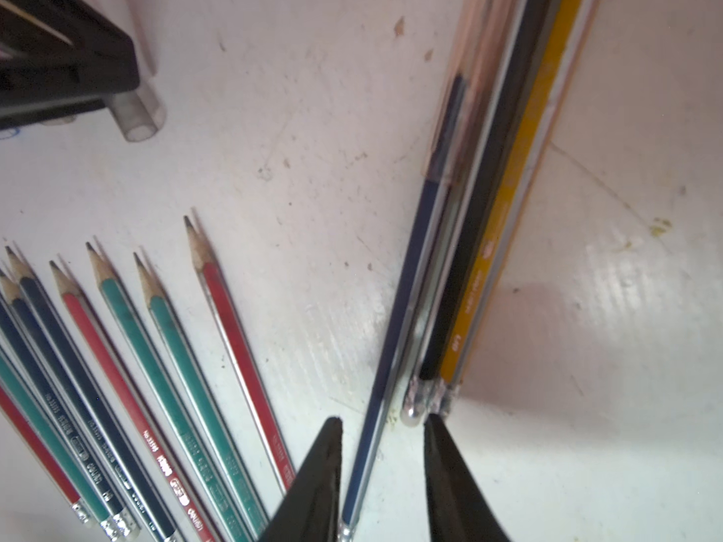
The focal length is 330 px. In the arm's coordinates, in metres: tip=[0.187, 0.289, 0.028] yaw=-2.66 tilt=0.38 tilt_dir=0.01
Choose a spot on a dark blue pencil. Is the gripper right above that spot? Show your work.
Dark blue pencil: pixel (394, 334)
Going straight down, the gripper lands at: (403, 397)
Offset right in the picture ≈ -0.003 m
Offset up in the picture ≈ 0.021 m
Picture right, in the arm's axes = (cos(yaw), sin(yaw)) = (cos(-2.66), sin(-2.66)) = (-0.886, -0.463)
Picture up, in the arm's axes = (-sin(yaw), cos(yaw)) = (0.463, -0.886)
Move = offset right * picture right + offset up * picture up = -0.003 * (-0.886, -0.463) + 0.021 * (0.463, -0.886) = (0.012, -0.017) m
New position = tip + move = (0.187, 0.289) + (0.012, -0.017) = (0.199, 0.272) m
Distance to move = sqrt(0.012^2 + (-0.017)^2) = 0.021 m
Lined up (within 0.02 m)? 0.021 >= 0.02, so no
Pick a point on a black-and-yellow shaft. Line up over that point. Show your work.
Black-and-yellow shaft: pixel (487, 256)
Going straight down, the gripper lands at: (403, 397)
Offset right in the picture ≈ 0.023 m
Offset up in the picture ≈ 0.048 m
Picture right, in the arm's axes = (cos(yaw), sin(yaw)) = (cos(-2.66), sin(-2.66)) = (-0.886, -0.463)
Picture up, in the arm's axes = (-sin(yaw), cos(yaw)) = (0.463, -0.886)
Move = offset right * picture right + offset up * picture up = 0.023 * (-0.886, -0.463) + 0.048 * (0.463, -0.886) = (0.002, -0.053) m
New position = tip + move = (0.187, 0.289) + (0.002, -0.053) = (0.189, 0.236) m
Distance to move = sqrt(0.002^2 + (-0.053)^2) = 0.053 m
Already lined up (within 0.02 m)? 0.053 >= 0.02, so no
